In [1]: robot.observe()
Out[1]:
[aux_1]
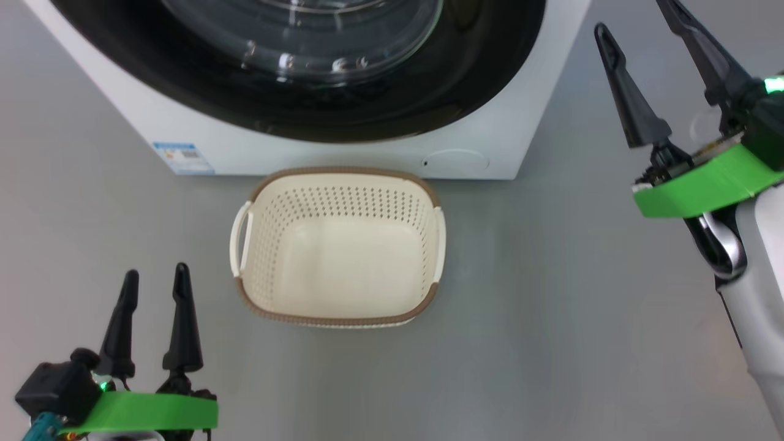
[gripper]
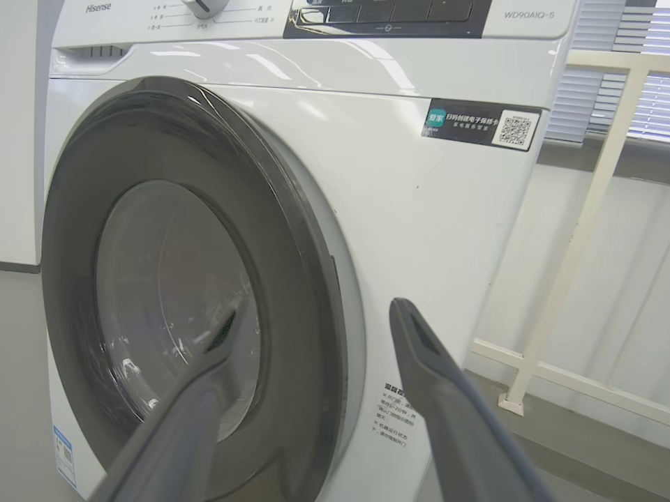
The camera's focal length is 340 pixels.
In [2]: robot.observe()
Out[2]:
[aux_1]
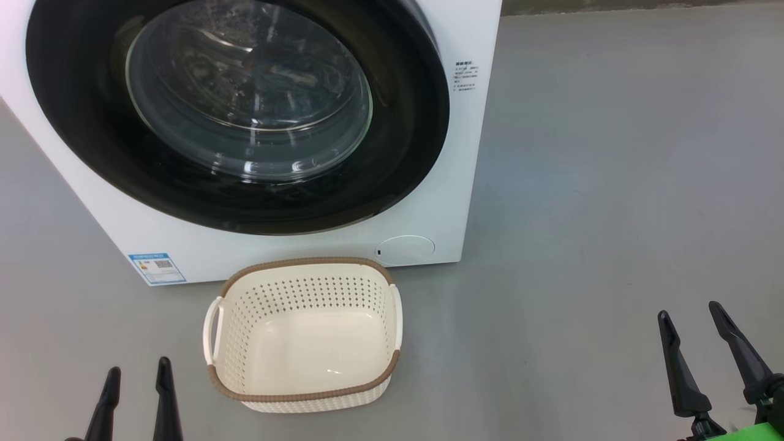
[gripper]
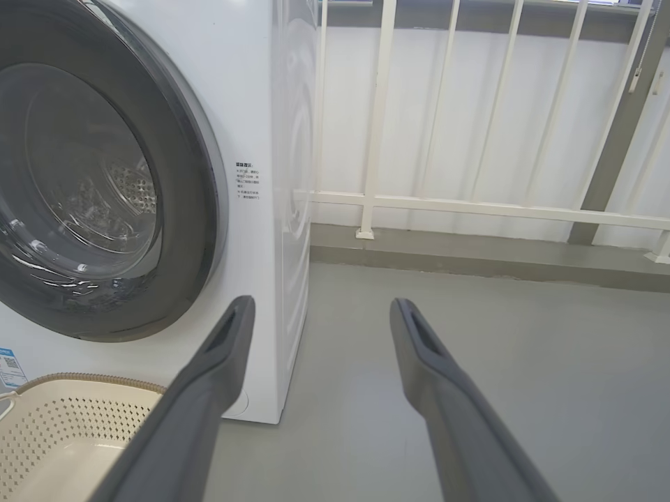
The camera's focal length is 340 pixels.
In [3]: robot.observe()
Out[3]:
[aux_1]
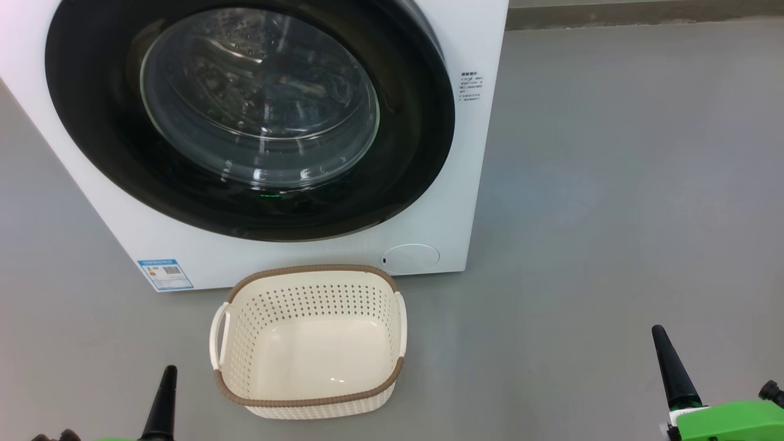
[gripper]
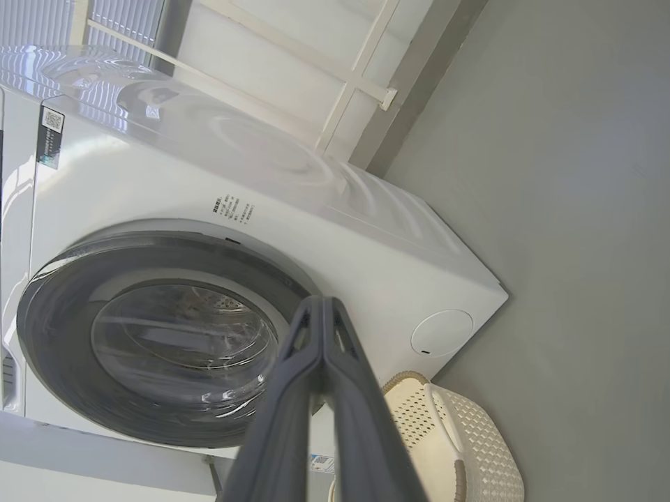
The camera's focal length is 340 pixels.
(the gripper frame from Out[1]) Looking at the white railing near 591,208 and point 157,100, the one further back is the white railing near 591,208.
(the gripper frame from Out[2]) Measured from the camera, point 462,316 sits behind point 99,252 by 0.480 m.
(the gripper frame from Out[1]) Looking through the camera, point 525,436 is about 0.904 m away.
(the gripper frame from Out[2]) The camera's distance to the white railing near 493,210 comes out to 1.257 m.
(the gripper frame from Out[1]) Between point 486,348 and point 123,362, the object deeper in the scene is point 486,348.
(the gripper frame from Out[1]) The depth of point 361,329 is 0.260 m.
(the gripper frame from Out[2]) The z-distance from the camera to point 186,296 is 0.445 m.
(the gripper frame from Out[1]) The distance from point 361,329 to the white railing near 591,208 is 0.823 m.
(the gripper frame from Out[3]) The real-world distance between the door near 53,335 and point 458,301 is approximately 0.597 m.
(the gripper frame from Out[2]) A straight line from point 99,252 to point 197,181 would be 0.262 m long.
